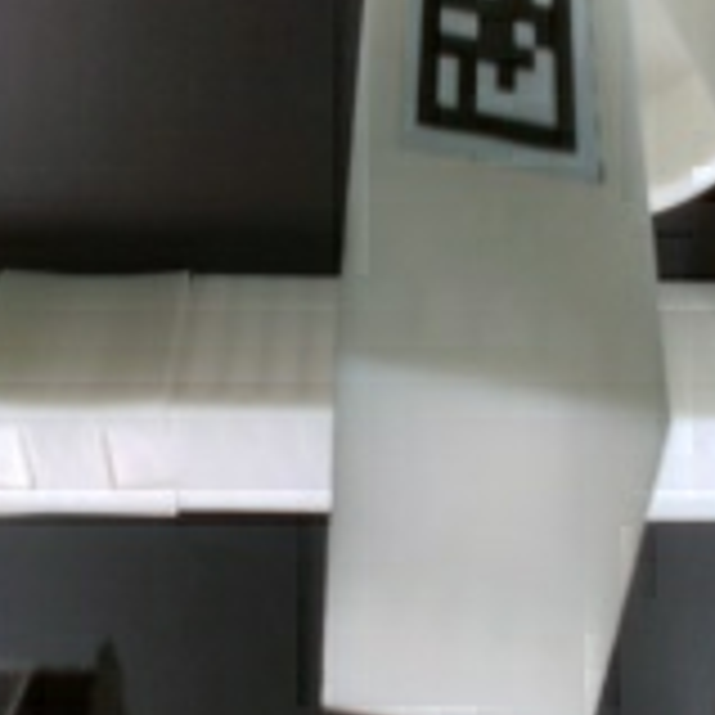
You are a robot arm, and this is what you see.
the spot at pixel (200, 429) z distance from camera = 172 millimeters
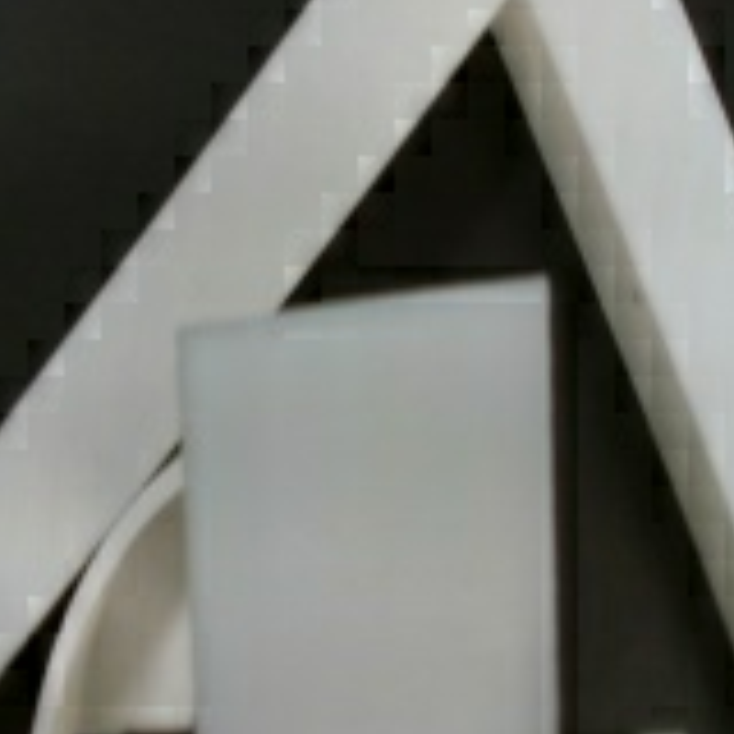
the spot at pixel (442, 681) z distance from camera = 75 millimeters
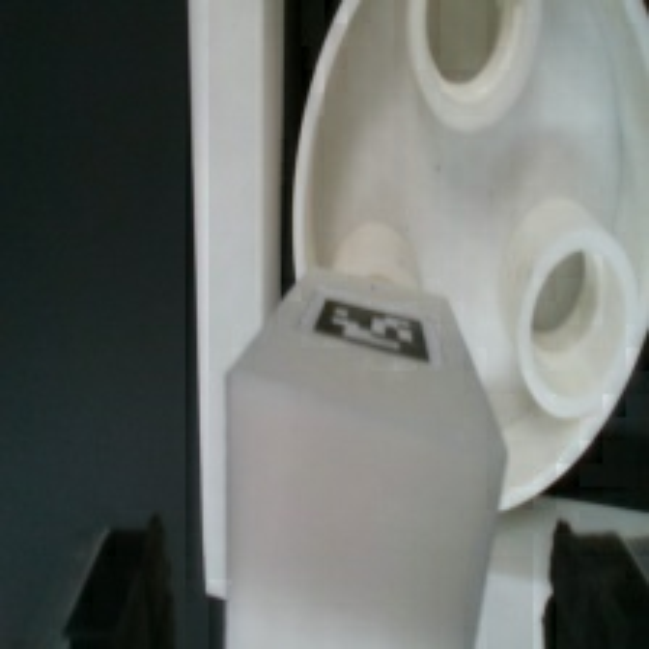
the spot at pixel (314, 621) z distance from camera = 63 millimeters
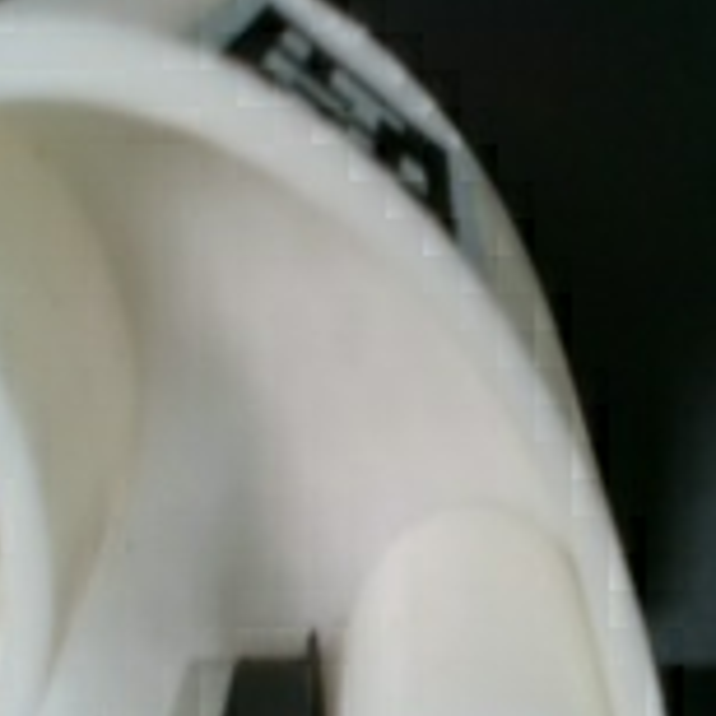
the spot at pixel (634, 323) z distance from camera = 84 millimeters
